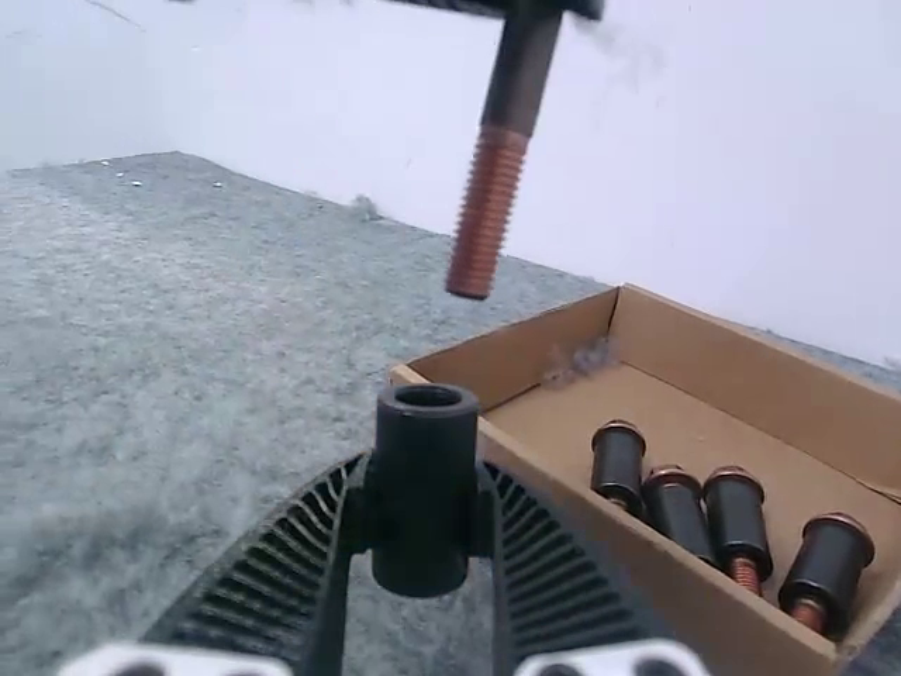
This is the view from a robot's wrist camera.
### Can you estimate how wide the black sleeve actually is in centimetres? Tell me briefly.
Around 2.1 centimetres across.

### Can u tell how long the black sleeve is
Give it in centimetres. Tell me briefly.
Estimated 4.1 centimetres.

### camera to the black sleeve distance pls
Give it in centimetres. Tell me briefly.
It's about 11.5 centimetres away.

